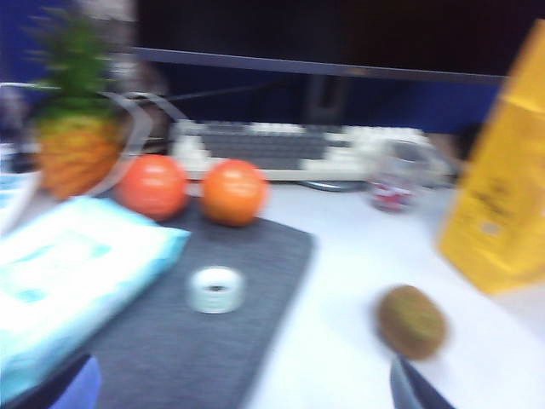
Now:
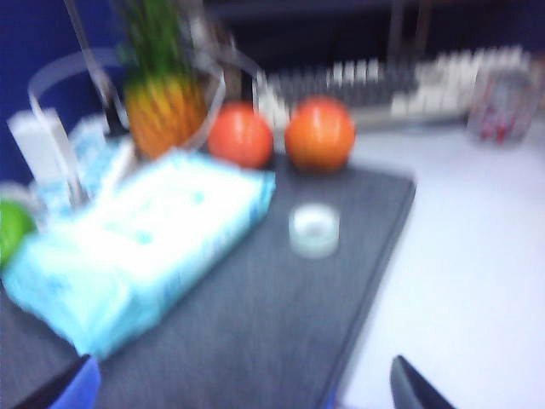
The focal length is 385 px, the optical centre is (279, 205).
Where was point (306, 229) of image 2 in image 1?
[208, 290]
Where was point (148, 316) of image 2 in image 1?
[27, 382]
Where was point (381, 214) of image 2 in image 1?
[282, 276]
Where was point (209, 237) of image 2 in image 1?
[105, 295]
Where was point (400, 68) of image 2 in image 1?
[316, 130]
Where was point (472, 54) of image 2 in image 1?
[378, 124]
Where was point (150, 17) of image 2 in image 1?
[71, 53]
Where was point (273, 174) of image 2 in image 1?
[184, 224]
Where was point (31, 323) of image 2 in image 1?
out of view
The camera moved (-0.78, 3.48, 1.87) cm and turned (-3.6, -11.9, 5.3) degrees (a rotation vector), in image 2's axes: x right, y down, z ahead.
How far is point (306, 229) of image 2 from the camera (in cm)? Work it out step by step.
Same point in image 1: (208, 290)
Lens distortion: small
Without the rotation = (208, 290) rotated by (3.6, 11.9, -5.3) degrees = (296, 266)
Shift in y = 266 − 229 = 37 px
Pixels from centre = 266 − 205 = 61 px
Depth = (focal length × move down − pixels from centre × move ahead) ÷ shift = (385 × 3.48 − 61 × 1.87) ÷ 37 = (1339.8 − 114.07) ÷ 37 = 1225.73 ÷ 37 = 33.1 cm
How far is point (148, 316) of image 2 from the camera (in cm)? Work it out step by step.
Same point in image 1: (27, 382)
Lens distortion: small
Without the rotation = (27, 382) rotated by (3.6, 11.9, -5.3) degrees = (147, 354)
Shift in y = 354 − 316 = 38 px
Pixels from centre = 354 − 205 = 149 px
Depth = (focal length × move down − pixels from centre × move ahead) ÷ shift = (385 × 3.48 − 149 × 1.87) ÷ 38 = (1339.8 − 278.63) ÷ 38 = 1061.17 ÷ 38 = 27.9 cm
